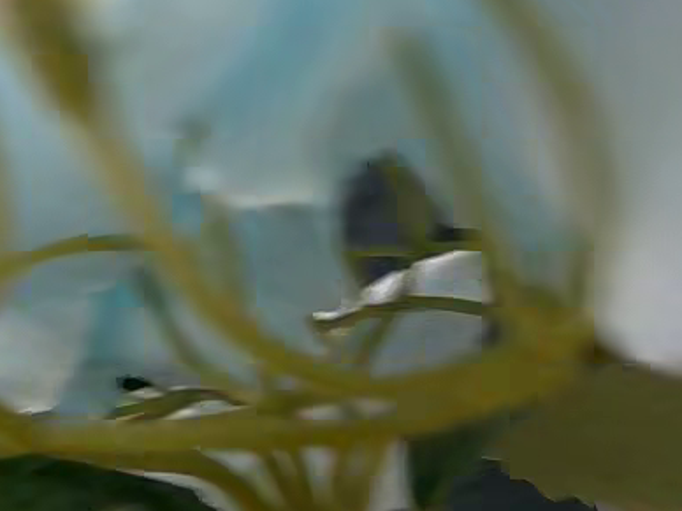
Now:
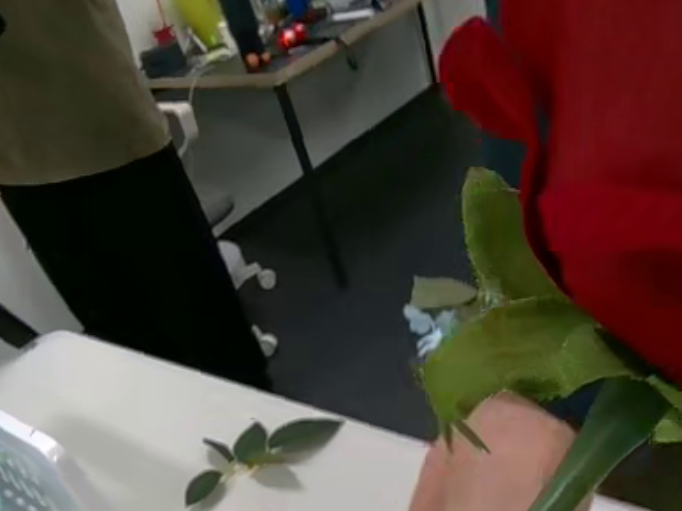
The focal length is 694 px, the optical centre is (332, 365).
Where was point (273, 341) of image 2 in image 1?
hidden
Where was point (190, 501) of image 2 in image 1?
out of view
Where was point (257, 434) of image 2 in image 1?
out of view
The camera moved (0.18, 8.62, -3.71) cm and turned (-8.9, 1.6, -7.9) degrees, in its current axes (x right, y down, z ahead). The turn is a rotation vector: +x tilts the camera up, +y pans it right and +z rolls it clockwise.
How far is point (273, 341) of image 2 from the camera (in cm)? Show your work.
Match in image 1: hidden, so can't triangulate
Estimated depth ≈ 214.2 cm
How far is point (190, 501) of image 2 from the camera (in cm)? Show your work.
Match in image 1: out of view, so can't triangulate
Estimated depth ≈ 62.3 cm
